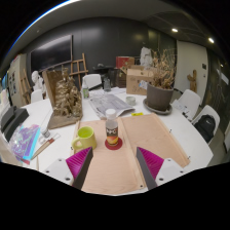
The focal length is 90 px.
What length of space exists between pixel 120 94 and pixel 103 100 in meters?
0.225

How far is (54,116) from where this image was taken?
585mm

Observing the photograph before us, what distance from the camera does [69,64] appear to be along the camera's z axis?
74.00 inches

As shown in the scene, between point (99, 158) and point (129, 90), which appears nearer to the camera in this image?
point (99, 158)

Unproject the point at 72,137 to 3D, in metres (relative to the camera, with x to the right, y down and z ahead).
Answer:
(-0.253, 0.132, 0.471)

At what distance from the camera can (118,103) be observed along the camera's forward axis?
0.761 m

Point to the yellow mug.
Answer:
[84, 138]

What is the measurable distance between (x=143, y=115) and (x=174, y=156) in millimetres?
370

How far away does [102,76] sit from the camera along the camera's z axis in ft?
6.581

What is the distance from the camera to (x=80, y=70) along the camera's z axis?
2.083 m

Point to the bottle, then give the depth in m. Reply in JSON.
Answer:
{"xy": [112, 127], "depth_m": 0.362}

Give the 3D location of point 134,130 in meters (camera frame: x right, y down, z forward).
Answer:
(0.108, 0.096, 0.512)

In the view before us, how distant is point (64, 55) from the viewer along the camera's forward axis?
5.375 ft

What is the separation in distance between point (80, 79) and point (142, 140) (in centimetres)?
235.4

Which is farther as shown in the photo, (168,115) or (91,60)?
(91,60)

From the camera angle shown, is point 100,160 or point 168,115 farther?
point 168,115

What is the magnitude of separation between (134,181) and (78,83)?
2533 millimetres

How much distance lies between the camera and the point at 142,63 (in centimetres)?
201.4

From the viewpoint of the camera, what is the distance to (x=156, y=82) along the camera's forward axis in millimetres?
606
